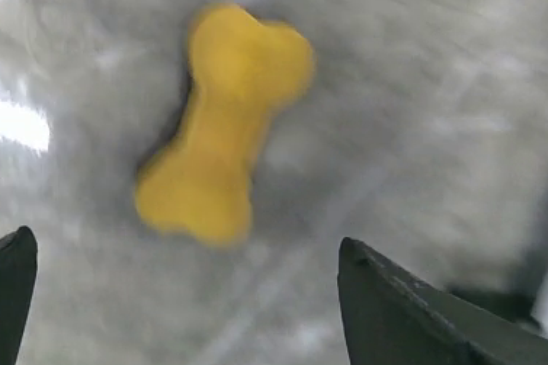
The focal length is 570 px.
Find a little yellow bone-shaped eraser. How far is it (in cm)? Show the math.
Pixel: (226, 124)
Opposite edges: (186, 232), (263, 20)
Size in pixels = √((263 - 186)² + (232 - 20)²) = 226 px
Physical size ≈ 7.0 cm
Distance from the camera = focal length · physical size / size in pixels = 570 · 7.0 / 226 = 17.7 cm
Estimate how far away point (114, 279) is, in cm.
21.1
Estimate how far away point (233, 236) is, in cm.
18.7
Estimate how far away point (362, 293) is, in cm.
12.6
